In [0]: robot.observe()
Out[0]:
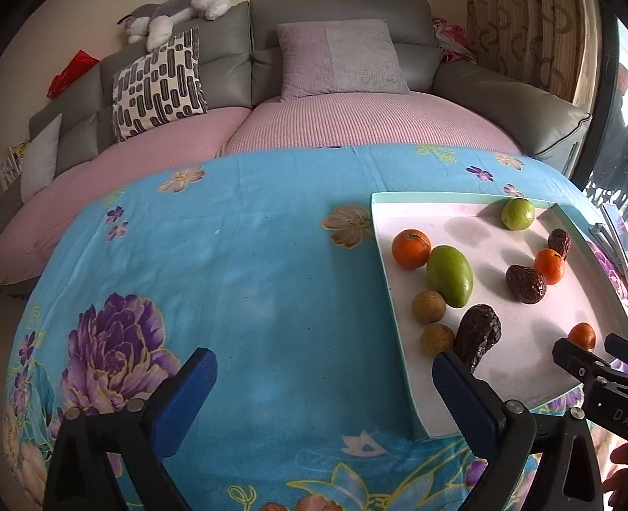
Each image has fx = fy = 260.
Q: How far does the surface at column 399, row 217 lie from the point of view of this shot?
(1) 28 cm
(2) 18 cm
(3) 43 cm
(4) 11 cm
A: 1
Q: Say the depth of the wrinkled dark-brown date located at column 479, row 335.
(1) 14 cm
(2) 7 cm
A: 1
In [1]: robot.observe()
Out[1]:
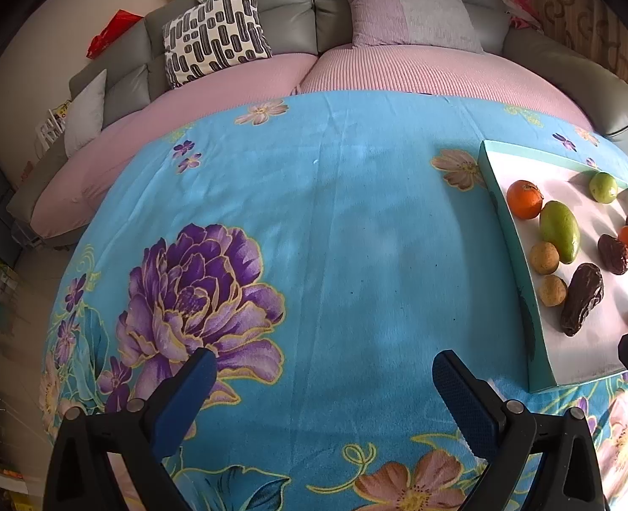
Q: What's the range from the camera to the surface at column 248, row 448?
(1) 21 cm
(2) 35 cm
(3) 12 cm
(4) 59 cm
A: 3
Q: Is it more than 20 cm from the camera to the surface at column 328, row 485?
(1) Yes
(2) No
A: 2
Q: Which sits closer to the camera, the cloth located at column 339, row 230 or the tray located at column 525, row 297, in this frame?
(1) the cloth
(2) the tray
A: 2
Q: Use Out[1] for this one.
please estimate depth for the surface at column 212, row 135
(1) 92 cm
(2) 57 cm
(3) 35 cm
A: 3
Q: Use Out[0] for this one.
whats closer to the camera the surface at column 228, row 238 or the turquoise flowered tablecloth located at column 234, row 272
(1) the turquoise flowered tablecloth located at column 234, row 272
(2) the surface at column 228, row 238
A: 1
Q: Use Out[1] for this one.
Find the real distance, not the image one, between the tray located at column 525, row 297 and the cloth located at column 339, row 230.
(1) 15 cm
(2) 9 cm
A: 1
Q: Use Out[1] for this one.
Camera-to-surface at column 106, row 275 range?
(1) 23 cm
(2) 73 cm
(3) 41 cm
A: 1
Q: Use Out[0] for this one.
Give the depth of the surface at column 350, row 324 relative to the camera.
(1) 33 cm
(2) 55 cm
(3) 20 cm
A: 3
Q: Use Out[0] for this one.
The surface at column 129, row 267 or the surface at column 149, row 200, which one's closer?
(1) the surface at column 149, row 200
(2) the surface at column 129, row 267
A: 2
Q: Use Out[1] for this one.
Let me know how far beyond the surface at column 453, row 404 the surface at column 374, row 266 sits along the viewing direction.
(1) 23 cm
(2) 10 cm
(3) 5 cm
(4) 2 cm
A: 2
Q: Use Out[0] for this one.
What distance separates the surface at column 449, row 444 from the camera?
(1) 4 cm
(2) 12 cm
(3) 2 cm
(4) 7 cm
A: 2
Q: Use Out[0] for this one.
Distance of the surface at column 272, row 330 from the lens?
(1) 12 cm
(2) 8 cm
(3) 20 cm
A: 3
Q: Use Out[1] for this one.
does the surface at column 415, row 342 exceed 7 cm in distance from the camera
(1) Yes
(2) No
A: 1
